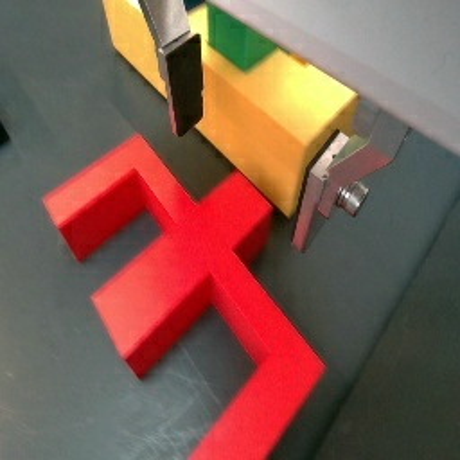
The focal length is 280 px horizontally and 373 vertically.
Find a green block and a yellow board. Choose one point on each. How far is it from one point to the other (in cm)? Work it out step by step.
Green block: pixel (241, 45), depth ≈ 17.3 cm
Yellow board: pixel (270, 121), depth ≈ 16.3 cm
Difference in the image plane ≈ 4.2 cm
Depth difference = 17.3 − 16.3 = 1.0 cm
Distance = √(difference in the image plane² + depth difference²) = √(4.2² + 1.0²) = 4.3 cm
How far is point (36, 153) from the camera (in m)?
0.223
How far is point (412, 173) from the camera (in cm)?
21.7
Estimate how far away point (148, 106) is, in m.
0.249
